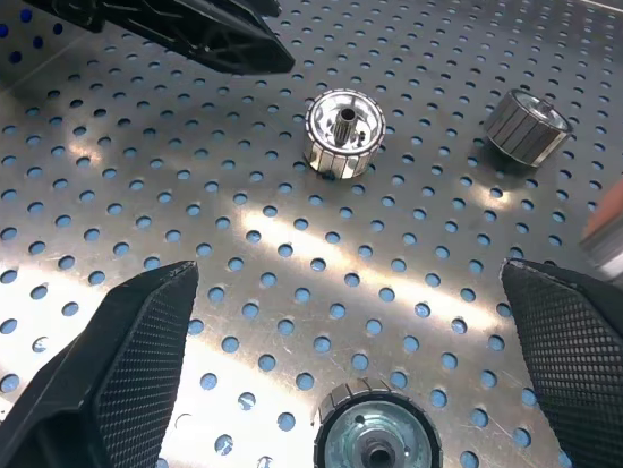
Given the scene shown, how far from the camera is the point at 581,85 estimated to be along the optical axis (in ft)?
0.95

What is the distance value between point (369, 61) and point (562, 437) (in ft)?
0.81

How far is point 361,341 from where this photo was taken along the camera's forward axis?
17.9 centimetres

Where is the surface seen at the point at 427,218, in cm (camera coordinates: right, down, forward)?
(5.6, -0.8, 21.8)

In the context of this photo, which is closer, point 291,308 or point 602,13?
point 291,308

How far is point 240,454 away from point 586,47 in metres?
0.34

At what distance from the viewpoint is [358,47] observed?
0.948ft

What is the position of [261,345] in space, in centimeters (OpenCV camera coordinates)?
(-2.0, 4.3, 17.3)

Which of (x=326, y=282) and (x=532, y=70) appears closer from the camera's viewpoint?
(x=326, y=282)

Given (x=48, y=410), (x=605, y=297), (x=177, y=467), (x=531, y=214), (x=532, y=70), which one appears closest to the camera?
(x=48, y=410)

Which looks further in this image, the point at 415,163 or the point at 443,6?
the point at 443,6

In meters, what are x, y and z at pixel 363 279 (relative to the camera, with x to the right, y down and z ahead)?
(0.022, 0.019, 0.195)

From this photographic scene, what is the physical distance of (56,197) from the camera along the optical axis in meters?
0.20

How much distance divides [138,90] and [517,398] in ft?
0.76

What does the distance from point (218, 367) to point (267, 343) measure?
2.1 cm

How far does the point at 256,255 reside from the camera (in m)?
0.19

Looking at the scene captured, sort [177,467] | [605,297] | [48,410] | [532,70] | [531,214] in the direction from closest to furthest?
1. [48,410]
2. [605,297]
3. [177,467]
4. [531,214]
5. [532,70]

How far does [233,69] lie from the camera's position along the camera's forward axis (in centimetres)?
20.5

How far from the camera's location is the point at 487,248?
0.21 metres

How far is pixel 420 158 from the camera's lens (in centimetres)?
24.0

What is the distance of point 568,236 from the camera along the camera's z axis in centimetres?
22.2

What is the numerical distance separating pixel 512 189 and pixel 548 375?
168 millimetres

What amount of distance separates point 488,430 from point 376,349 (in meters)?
0.05
